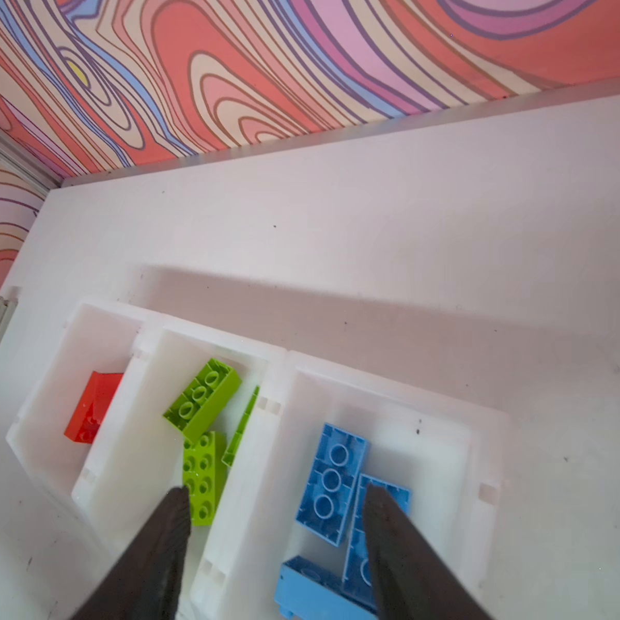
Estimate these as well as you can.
Question: Which way, left or right, should the lime green lego at (202, 401) be dragged across the image to reach the blue lego at (326, 502)?
A: right B: left
Answer: A: right

Question: Vertically in the image, from the lime green lego at (202, 401) to the blue lego at (326, 502): up or down?
A: down B: up
Answer: A: down

